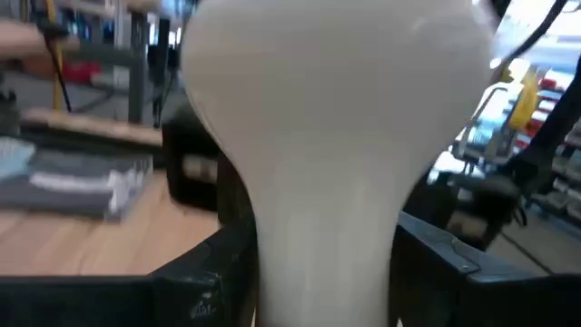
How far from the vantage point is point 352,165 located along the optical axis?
0.230 ft

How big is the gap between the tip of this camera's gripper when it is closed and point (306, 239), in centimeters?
3.6

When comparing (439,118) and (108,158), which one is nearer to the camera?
(439,118)

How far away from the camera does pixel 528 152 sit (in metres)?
0.60

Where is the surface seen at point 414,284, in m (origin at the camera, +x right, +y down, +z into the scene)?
(0.031, 0.030, 0.074)

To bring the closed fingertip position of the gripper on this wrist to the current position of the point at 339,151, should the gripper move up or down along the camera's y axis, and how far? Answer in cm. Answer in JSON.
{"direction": "up", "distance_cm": 2.3}

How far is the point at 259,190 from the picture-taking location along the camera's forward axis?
76 millimetres

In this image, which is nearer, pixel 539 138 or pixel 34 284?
pixel 34 284

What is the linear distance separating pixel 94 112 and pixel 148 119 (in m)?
0.40

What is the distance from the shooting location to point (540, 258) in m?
2.19

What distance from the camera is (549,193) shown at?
9.572 ft

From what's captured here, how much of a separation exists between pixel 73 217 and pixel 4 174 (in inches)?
4.78

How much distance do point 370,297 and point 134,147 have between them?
52.9 centimetres

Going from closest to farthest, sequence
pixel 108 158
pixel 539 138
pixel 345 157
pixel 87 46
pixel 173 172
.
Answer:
pixel 345 157 → pixel 173 172 → pixel 108 158 → pixel 539 138 → pixel 87 46

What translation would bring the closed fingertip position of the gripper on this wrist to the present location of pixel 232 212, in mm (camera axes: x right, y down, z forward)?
(-44, 6, 55)

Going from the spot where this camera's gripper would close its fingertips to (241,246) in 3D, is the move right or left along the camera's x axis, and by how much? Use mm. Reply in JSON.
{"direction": "left", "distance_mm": 23}

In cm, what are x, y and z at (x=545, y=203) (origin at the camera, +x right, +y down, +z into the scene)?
(254.9, 37.0, 294.0)

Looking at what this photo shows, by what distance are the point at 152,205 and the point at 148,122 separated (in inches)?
74.60

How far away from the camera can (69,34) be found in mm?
716

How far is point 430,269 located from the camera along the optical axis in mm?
67

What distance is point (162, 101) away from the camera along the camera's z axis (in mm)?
2437

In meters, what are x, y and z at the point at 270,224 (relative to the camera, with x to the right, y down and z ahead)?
(-0.006, 0.015, 0.076)

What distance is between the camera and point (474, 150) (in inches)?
108.69

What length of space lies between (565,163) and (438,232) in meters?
3.80

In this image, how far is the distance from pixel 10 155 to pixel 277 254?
0.52 metres

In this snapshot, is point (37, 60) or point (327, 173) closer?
point (327, 173)

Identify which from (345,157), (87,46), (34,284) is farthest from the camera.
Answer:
(87,46)
